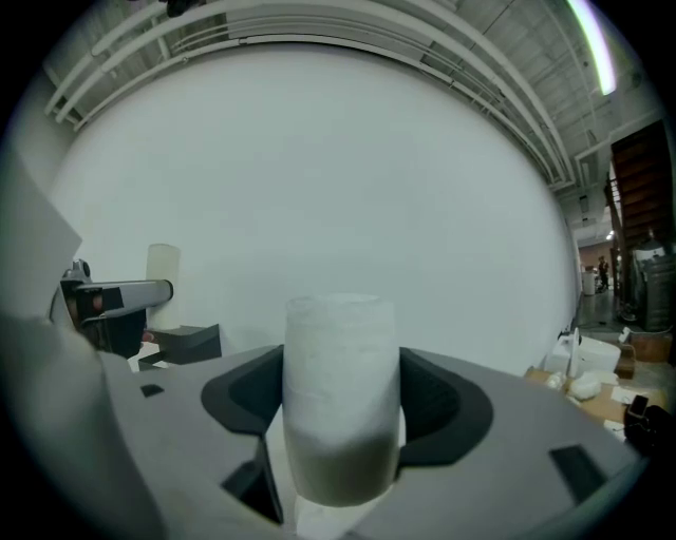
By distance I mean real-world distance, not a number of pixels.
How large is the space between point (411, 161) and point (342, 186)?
22.4 centimetres

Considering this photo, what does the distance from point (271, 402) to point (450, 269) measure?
0.415 metres

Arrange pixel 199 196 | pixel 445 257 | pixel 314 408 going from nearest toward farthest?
pixel 314 408 < pixel 199 196 < pixel 445 257

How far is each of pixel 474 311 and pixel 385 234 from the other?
33.3cm

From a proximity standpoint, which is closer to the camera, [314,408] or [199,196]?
[314,408]

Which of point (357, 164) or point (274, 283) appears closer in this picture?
point (274, 283)

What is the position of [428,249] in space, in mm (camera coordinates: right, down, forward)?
(199, -45, 332)

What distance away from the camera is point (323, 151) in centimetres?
30.7

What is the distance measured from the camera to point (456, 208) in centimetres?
37.4

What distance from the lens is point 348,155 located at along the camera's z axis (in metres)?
0.317

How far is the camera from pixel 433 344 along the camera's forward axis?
1.020 feet

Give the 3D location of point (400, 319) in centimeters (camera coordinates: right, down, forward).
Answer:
(12.1, 10.0, 30.0)

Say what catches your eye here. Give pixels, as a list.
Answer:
- tube (162, 263)

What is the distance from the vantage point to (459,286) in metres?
0.343

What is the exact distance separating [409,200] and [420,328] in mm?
287

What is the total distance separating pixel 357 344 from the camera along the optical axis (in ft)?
0.219

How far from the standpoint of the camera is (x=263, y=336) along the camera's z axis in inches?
9.89

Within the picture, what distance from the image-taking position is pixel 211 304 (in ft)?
0.786
